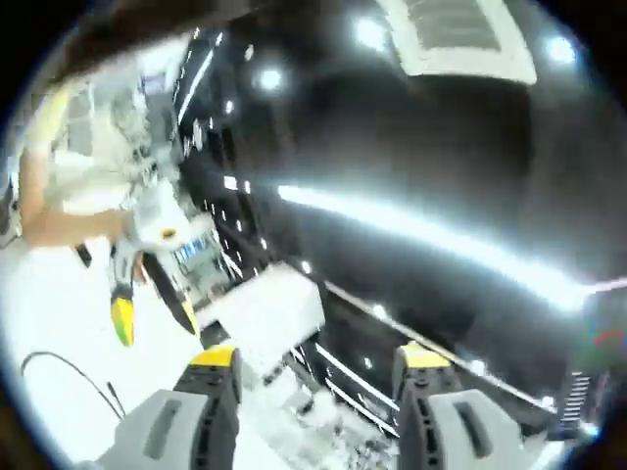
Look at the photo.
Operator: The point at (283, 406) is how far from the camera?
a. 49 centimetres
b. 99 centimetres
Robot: b
